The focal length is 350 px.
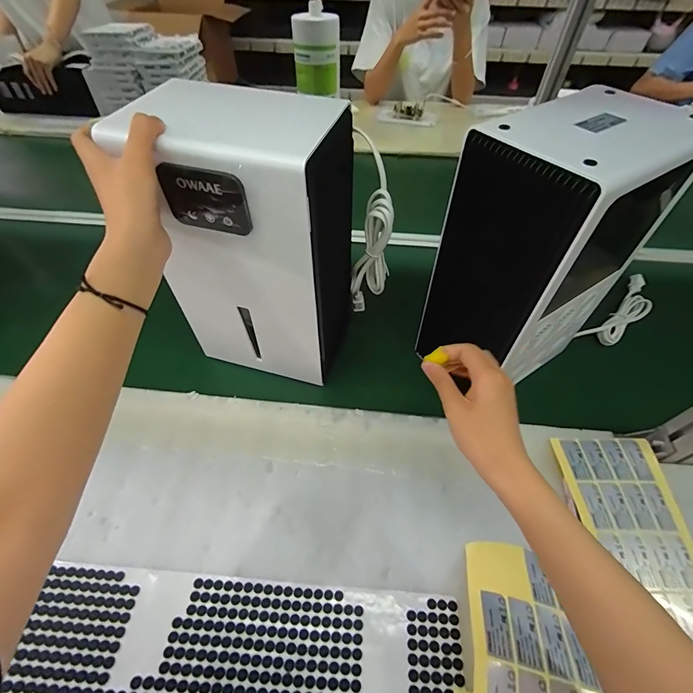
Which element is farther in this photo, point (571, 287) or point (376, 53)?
point (376, 53)

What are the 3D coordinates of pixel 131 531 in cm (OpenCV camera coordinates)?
(-25.4, 21.8, 41.9)

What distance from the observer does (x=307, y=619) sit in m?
0.37

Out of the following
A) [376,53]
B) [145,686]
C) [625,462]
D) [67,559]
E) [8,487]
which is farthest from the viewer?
[376,53]

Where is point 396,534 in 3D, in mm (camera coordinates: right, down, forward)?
(59, 221, 418)

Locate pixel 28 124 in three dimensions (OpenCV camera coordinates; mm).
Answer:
(-1031, -719, 1147)

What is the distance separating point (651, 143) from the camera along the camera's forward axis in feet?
0.97

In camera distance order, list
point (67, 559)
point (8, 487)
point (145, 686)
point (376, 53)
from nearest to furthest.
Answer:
point (8, 487) → point (145, 686) → point (67, 559) → point (376, 53)

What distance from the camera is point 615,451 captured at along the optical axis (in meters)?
0.46

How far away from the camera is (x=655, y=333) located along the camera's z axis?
613 millimetres

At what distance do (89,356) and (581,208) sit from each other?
0.40 m

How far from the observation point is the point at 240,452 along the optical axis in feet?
1.56

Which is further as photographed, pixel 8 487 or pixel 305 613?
pixel 305 613

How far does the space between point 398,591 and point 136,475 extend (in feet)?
1.15

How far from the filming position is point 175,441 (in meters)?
0.48

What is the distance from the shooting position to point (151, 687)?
33.5 cm

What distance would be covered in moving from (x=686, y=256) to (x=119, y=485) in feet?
3.54

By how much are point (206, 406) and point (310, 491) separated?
7.72 inches

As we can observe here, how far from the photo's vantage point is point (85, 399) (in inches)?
10.71

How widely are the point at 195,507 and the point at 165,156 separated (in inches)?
15.13

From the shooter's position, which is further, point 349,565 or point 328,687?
point 349,565

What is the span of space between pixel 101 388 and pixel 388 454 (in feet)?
1.09

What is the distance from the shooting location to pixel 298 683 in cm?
33.9
